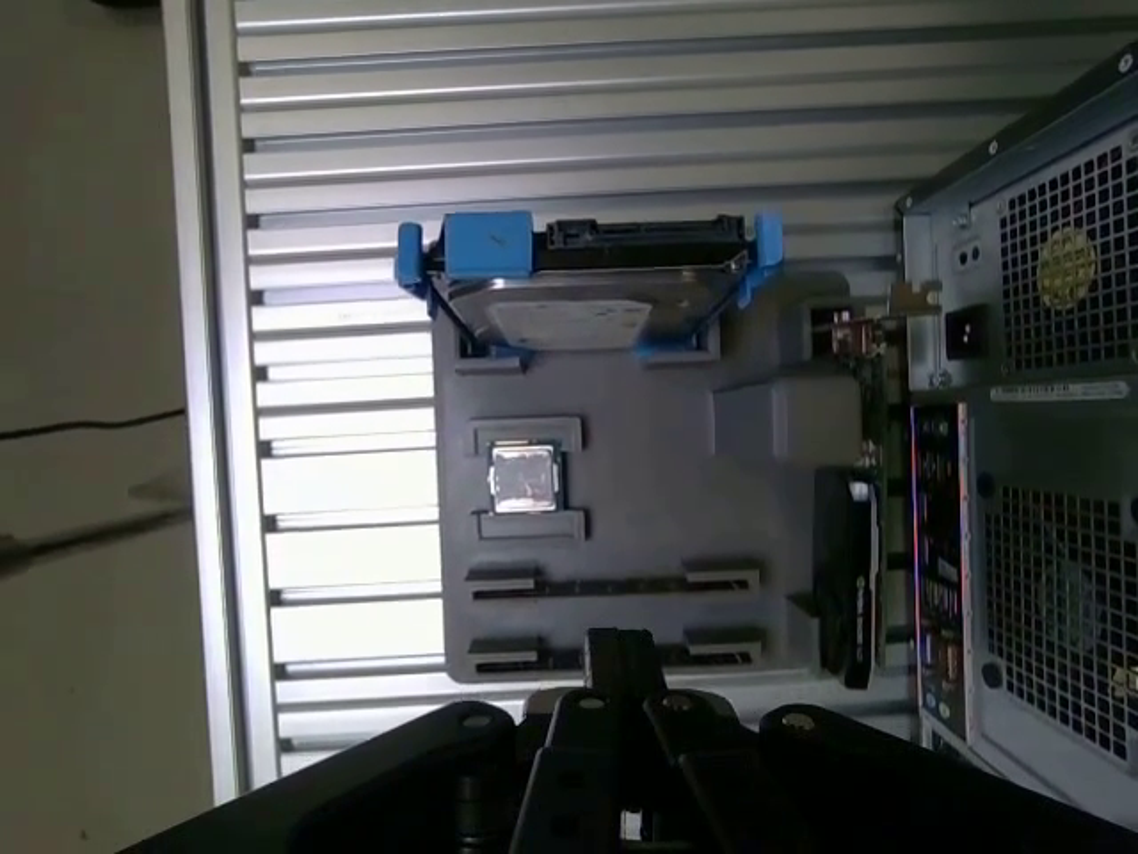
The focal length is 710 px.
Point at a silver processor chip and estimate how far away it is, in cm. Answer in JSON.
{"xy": [523, 470], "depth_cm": 35.1}
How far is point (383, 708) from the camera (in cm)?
37.2
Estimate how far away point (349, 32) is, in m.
0.367
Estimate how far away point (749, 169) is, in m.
0.369
